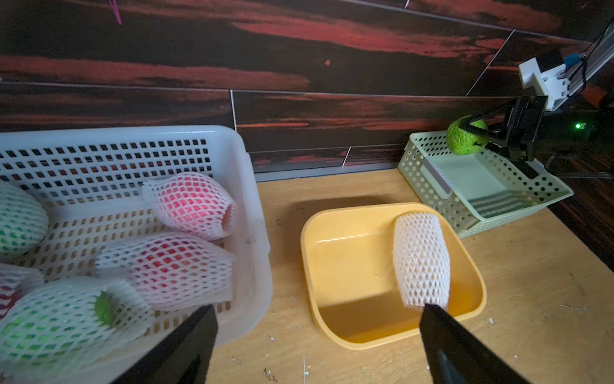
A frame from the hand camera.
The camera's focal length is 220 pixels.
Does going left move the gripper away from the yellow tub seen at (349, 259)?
Yes.

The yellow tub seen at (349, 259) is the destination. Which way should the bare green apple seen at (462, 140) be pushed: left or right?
Left.

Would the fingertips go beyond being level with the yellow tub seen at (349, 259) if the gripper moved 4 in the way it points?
No.

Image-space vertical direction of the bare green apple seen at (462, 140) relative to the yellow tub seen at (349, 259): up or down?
Up.

